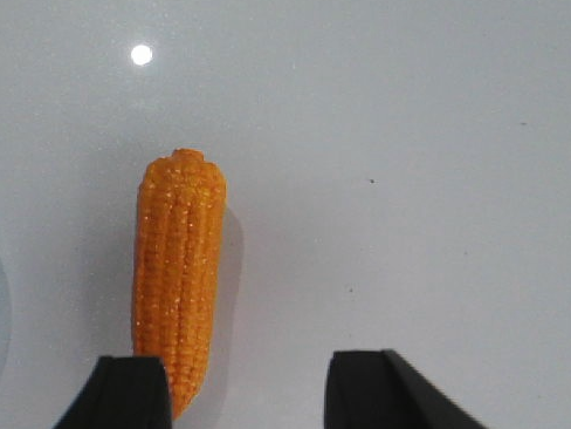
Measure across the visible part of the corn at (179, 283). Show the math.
Actual span ≈ 4.4 cm
Opposite edges: (134, 281), (218, 285)
Span in pixels = √((218 - 134)² + (285 - 281)²) = 84 px
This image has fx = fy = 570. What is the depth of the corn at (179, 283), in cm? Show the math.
Distance = focal length · actual span / span in pixels = 570 · 4.4 / 84 = 29.9 cm
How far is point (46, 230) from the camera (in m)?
0.335
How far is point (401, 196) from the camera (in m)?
0.333
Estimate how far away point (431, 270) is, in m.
0.324
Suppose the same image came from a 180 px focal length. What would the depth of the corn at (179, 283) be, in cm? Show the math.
Distance = focal length · actual span / span in pixels = 180 · 4.4 / 84 = 9.4 cm
